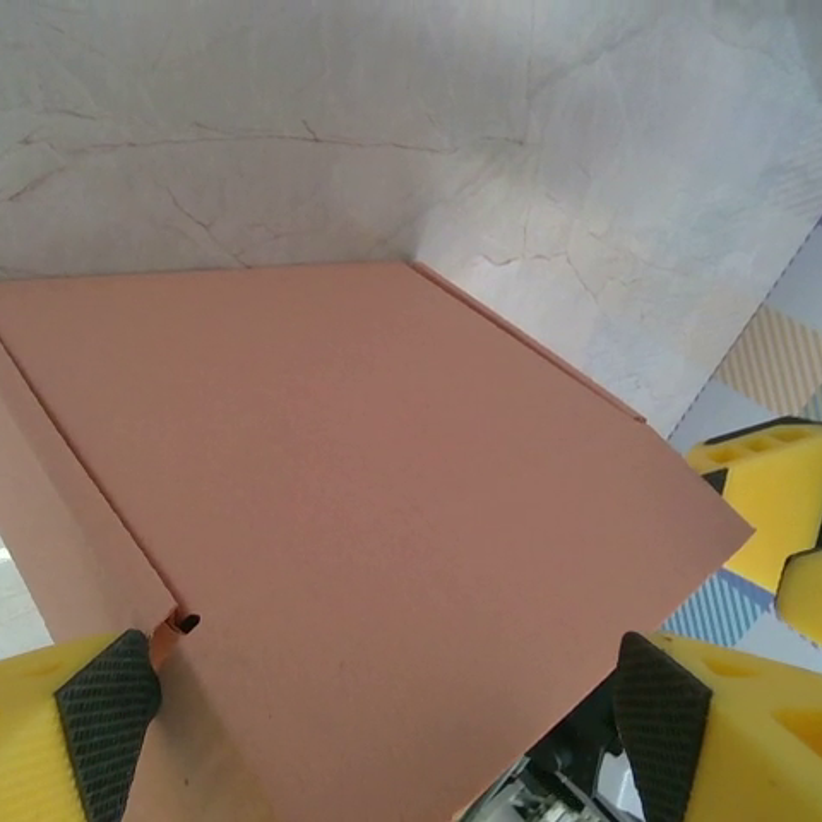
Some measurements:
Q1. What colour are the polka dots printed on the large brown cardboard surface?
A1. No polka dots; it's plain

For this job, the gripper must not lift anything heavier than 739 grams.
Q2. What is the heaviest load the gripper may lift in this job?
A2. The gripper may lift at most 739 grams.

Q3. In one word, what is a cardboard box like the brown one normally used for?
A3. Storage

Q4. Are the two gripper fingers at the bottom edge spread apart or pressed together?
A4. Spread apart

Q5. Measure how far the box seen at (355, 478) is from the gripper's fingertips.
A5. About 0.047 m.

